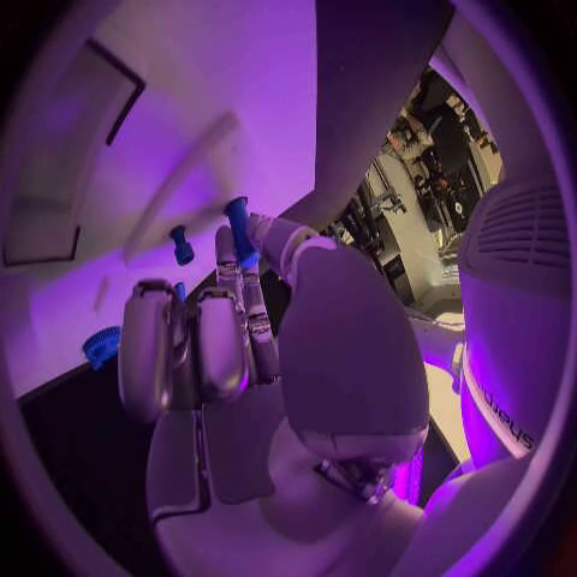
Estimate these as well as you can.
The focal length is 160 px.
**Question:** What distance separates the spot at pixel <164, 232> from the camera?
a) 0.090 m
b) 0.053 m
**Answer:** a

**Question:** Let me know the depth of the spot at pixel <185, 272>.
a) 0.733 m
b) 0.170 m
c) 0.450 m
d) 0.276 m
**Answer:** b

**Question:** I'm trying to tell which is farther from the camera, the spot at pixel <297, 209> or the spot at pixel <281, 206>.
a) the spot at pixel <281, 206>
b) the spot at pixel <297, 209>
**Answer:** b

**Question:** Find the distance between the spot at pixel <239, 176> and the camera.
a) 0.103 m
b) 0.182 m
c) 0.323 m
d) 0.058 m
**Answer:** a

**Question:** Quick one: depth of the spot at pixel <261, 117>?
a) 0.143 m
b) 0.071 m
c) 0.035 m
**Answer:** b

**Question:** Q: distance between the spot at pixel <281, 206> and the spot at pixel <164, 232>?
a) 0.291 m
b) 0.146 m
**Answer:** b

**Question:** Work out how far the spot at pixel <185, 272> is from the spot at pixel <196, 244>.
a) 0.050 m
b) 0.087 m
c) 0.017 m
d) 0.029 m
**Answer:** a

